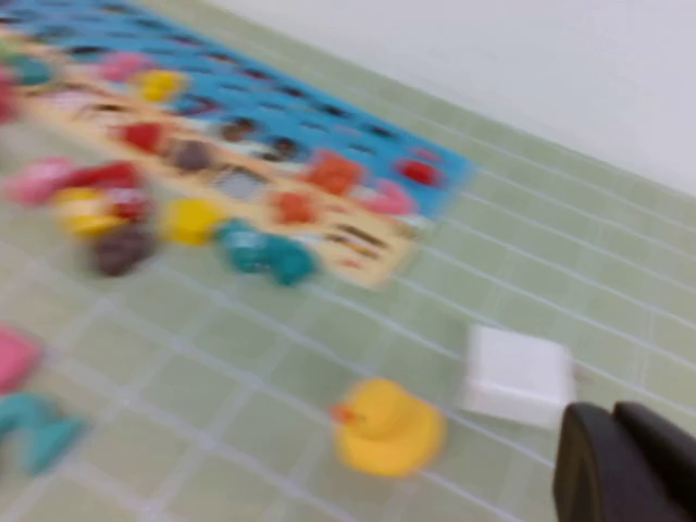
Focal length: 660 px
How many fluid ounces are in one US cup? 8 fluid ounces
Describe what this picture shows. A blurry view of a pale green surface with a light grid, holding a yellow duck-shaped toy, a white block-like object, colourful small pieces and blue and tan puzzle boards, with a dark gripper at the lower right.
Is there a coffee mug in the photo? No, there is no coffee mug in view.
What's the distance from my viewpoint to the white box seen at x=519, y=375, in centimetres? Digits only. 33.8
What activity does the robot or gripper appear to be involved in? Sorting or placing toy puzzle pieces
